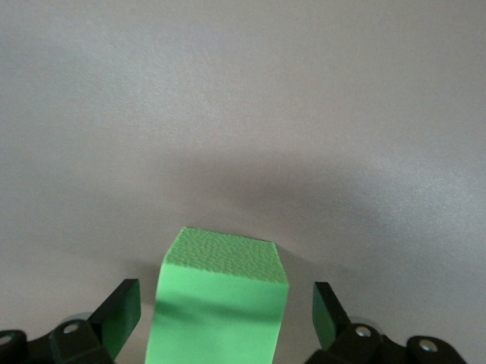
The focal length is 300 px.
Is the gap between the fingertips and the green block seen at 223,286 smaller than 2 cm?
no
